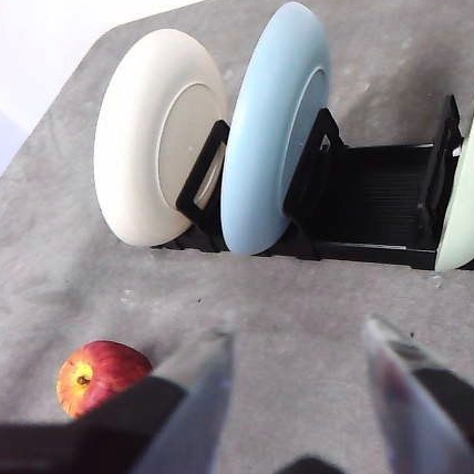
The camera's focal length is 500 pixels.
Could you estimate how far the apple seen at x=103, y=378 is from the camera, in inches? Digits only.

16.1

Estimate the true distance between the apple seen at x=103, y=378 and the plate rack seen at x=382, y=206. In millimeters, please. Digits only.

273

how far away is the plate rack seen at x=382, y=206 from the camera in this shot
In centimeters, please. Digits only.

43.6

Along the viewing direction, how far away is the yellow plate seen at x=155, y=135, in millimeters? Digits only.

415

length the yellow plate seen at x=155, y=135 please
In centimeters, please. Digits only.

18.8

